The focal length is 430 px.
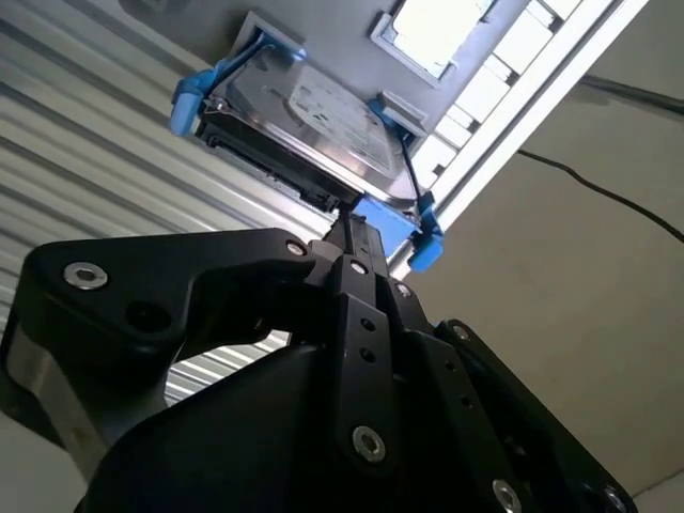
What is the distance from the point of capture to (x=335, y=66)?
0.911 feet

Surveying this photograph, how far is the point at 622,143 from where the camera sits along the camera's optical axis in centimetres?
114.9

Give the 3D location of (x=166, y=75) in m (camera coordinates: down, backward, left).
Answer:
(-0.121, -0.286, 0.118)

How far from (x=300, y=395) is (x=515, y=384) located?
58 mm

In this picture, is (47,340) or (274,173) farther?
(274,173)

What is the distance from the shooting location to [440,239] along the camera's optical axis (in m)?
0.171

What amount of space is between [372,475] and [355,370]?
2.1 centimetres

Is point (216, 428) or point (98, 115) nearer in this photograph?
point (216, 428)

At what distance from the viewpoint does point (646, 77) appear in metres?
1.056

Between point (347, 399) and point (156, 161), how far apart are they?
0.299 metres

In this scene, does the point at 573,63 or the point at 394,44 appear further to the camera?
the point at 573,63

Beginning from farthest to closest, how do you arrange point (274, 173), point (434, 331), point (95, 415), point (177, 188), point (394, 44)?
point (177, 188)
point (394, 44)
point (274, 173)
point (434, 331)
point (95, 415)

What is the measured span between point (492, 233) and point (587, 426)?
1195mm

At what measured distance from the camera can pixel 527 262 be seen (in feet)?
4.450

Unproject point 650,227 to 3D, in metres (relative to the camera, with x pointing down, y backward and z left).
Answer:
(-0.083, -1.293, -0.958)

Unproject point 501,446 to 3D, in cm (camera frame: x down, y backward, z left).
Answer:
(3.5, -7.6, -2.9)

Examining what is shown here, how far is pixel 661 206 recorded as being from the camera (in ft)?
4.119

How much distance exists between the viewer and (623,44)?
1.019 meters

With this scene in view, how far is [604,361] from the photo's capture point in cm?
162.5

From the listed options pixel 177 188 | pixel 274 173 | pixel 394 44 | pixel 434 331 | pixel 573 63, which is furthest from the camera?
pixel 177 188

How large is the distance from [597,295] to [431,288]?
583 mm

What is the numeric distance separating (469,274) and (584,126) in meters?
0.533

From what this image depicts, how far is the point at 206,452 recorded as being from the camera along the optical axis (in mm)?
60
